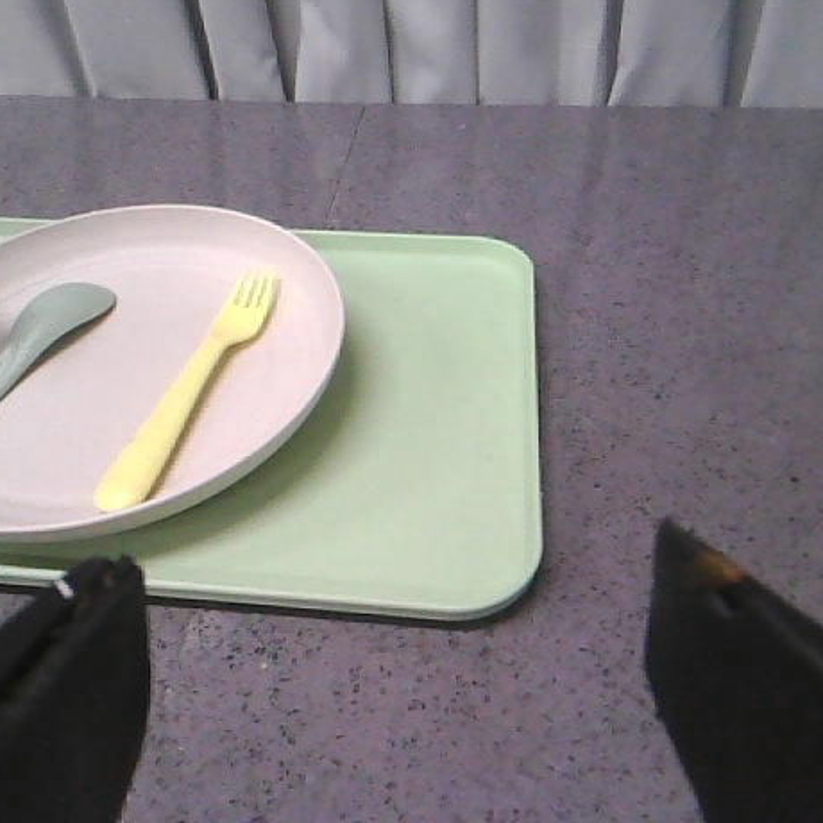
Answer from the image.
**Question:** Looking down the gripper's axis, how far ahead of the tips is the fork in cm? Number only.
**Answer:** 23.2

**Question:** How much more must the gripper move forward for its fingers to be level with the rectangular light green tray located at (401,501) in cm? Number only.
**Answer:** 22.5

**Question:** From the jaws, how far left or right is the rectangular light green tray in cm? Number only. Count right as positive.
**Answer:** 0.7

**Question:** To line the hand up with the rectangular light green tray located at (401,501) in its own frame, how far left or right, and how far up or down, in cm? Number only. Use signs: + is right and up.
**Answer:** [0.7, -10.7]

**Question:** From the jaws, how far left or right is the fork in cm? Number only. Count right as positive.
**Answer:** -10.4

